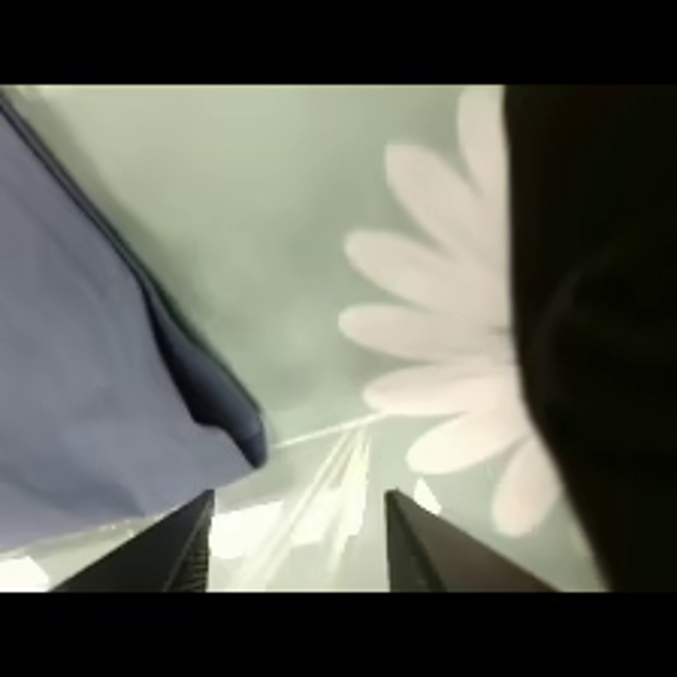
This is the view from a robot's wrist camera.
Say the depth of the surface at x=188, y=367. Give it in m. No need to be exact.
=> 0.20
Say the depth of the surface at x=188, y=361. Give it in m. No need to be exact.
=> 0.20
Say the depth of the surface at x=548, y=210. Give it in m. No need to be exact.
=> 0.15
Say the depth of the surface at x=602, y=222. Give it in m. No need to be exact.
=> 0.14
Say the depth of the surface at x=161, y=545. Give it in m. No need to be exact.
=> 0.15
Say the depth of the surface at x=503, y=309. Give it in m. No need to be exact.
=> 0.16
